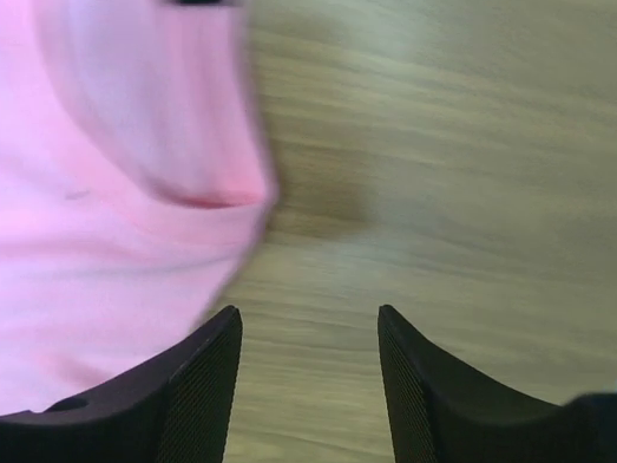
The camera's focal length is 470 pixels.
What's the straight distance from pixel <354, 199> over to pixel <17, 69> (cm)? That's roughly 13.3cm.
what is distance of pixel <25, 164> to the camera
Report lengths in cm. Estimated at 18.5cm.
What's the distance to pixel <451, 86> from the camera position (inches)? It's about 7.0in away.
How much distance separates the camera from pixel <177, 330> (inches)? About 8.3in from the camera.
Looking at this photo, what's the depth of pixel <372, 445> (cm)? Maybe 23.8cm.
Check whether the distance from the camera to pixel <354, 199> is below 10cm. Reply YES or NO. NO
